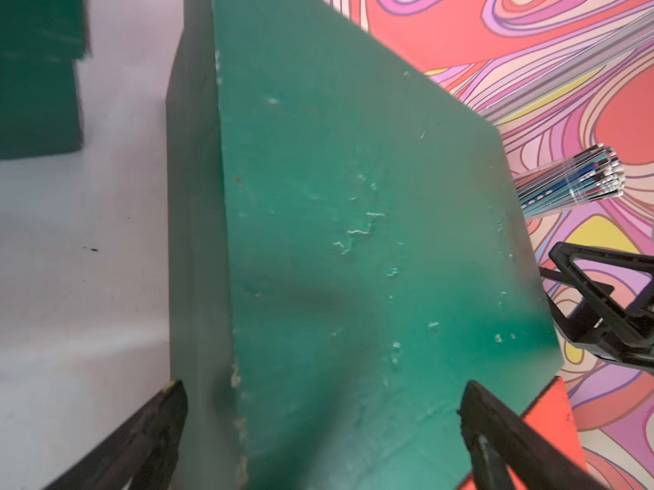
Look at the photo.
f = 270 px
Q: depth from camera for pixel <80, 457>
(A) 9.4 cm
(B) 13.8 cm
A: B
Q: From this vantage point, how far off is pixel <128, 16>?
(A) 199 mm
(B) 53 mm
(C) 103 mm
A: A
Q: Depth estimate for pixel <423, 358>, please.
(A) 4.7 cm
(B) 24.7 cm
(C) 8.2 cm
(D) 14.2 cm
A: D
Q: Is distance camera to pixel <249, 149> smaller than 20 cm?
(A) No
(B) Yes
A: B
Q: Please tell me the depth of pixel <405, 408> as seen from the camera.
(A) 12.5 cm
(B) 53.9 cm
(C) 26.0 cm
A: A
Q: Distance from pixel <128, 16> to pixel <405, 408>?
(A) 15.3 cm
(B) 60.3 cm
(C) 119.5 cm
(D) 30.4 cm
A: D
